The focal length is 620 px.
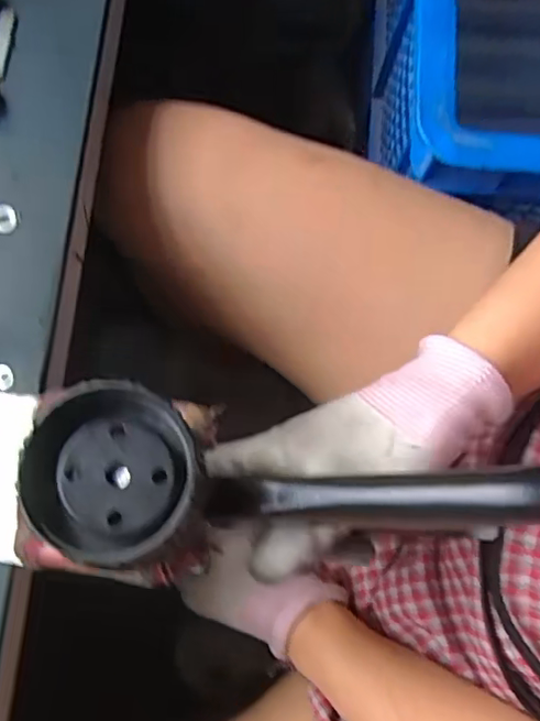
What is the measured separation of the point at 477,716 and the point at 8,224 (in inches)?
13.75

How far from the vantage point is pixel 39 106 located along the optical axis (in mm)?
331

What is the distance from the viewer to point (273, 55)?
30.80 inches

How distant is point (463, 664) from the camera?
0.35 meters

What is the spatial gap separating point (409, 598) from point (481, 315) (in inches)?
6.68

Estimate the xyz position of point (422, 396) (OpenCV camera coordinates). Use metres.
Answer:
(0.065, 0.019, 0.284)

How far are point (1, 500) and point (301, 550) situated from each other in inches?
5.32

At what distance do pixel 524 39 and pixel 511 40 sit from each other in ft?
0.05

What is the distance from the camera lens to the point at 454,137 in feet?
1.42

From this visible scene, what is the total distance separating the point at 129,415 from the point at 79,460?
2.5 centimetres

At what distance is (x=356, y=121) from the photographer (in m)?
0.74

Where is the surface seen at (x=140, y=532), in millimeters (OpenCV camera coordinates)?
(-47, 63, 214)

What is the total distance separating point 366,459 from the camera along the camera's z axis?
0.27m

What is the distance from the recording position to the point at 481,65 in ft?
2.94

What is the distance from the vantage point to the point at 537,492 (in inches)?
8.06

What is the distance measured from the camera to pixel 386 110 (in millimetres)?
629

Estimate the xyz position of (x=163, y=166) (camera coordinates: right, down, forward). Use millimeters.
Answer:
(-65, -110, 377)

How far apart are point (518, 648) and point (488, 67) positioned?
79.2cm
